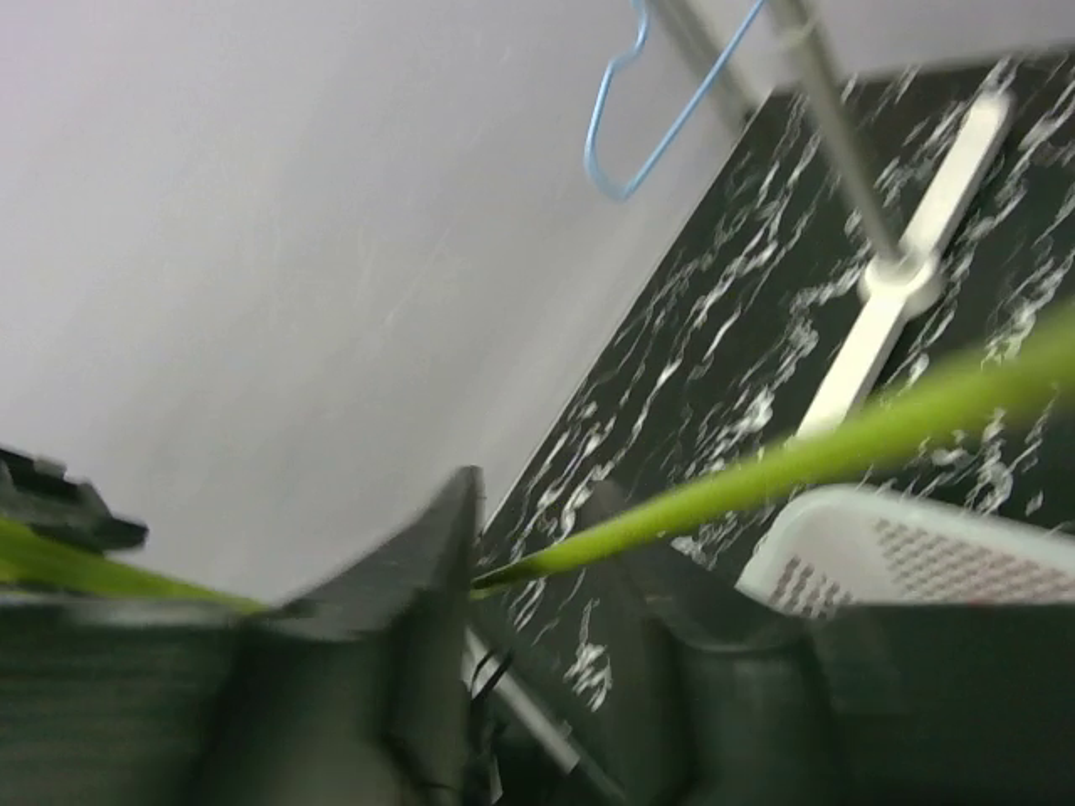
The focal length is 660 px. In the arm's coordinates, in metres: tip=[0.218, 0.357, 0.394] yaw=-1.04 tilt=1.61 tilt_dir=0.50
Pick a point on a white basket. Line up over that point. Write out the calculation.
White basket: at (842, 544)
Going straight down, the gripper lands at: (988, 800)
Offset right in the image ≈ -0.009 m
Offset up in the image ≈ 0.126 m
Image right, in the arm's axes = (cos(yaw), sin(yaw)) = (cos(-1.04), sin(-1.04)) = (0.506, -0.862)
Image up, in the arm's axes = (-sin(yaw), cos(yaw)) = (0.862, 0.506)
Move = offset right × image right + offset up × image up = -0.009 × (0.506, -0.862) + 0.126 × (0.862, 0.506) = (0.104, 0.072) m
Goal = tip + move = (0.218, 0.357) + (0.104, 0.072) = (0.322, 0.429) m
Distance to move = √(0.104² + 0.072²) = 0.126 m
Lined up already (within 0.02 m)? 0.126 ≥ 0.02, so no
